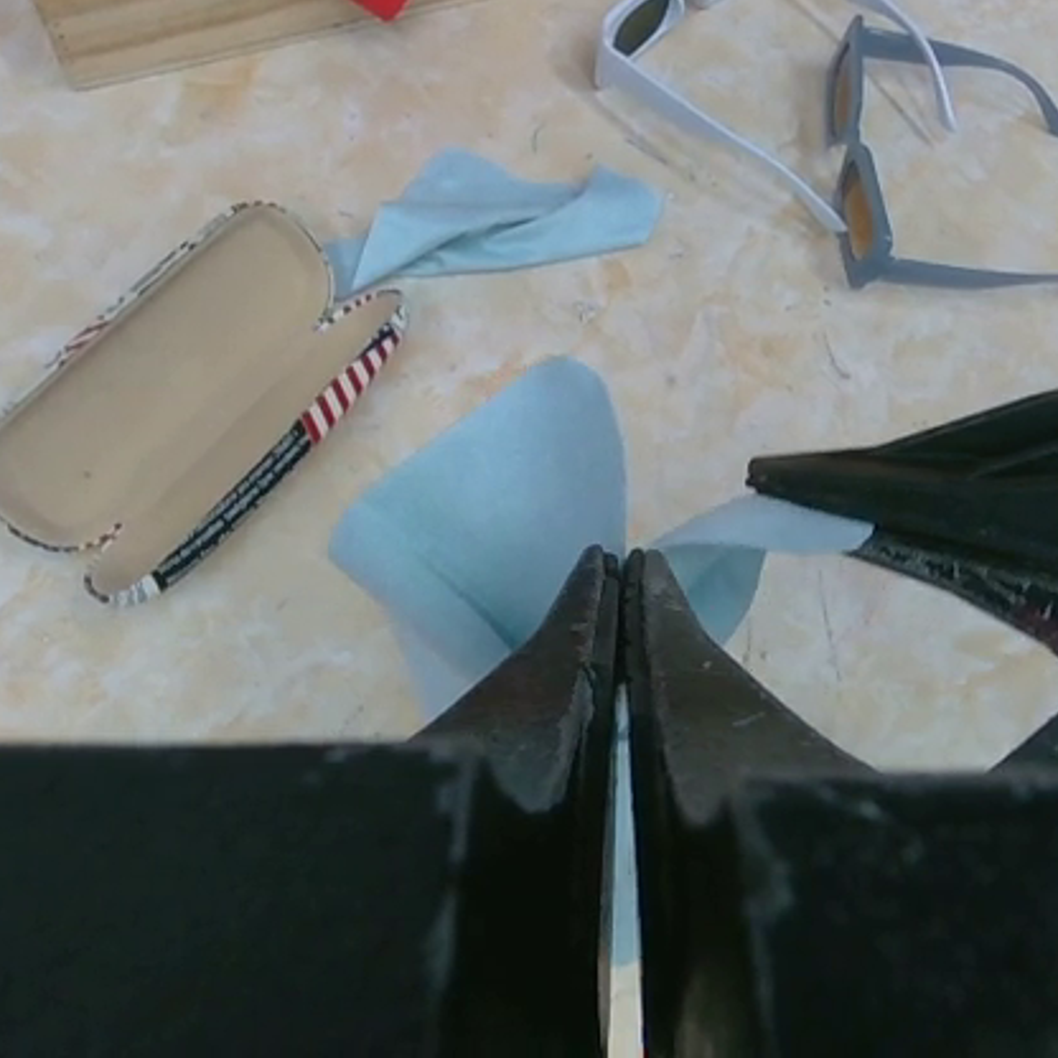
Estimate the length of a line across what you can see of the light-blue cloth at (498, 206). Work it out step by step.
Real span ~ 13.3 cm
Edges: (371, 226), (645, 184)
Span in pixels = sqrt((645 - 371)**2 + (226 - 184)**2) = 277 px
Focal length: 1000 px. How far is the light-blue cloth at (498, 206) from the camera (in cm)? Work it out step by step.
Depth = focal length * real span / span in pixels = 1000 * 13.3 / 277 = 48.0 cm
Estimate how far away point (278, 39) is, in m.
0.48
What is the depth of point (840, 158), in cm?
52.8
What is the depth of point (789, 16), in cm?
56.0
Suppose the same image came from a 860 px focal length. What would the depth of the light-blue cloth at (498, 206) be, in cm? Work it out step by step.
Depth = focal length * real span / span in pixels = 860 * 13.3 / 277 = 41.3 cm
